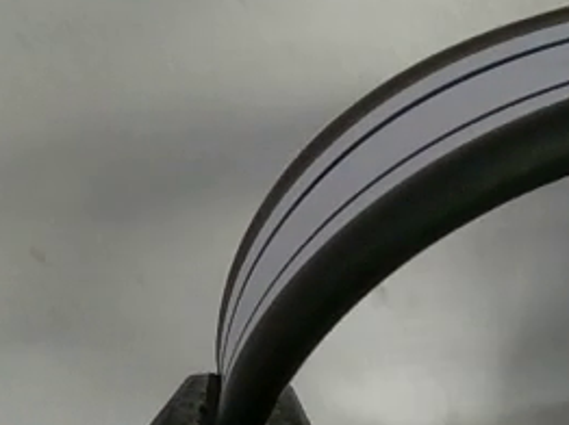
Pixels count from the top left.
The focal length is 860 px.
Operator: In this image, which is closer: the headband at pixel (x=463, y=135) or point (x=148, y=256)? Tell me briefly.
Robot: the headband at pixel (x=463, y=135)
Operator: How far does point (x=465, y=228) lie from the point of view of this shot, in meters? Tell me briefly.
Robot: Close to 0.239 metres.
Operator: I'd like the distance from the camera to point (x=535, y=389). Report lengths in meters. Tell me briefly.
Robot: That's 0.246 metres.
Operator: How far would I have to move to get from the headband at pixel (x=463, y=135) to point (x=196, y=252) in a straight line, in meters? Tell me briefly.
Robot: Somewhere around 0.141 metres.
Operator: Tell me the distance from the viewpoint to point (x=196, y=252). Report lengths in meters. Tell me briefly.
Robot: Roughly 0.237 metres from the viewpoint.
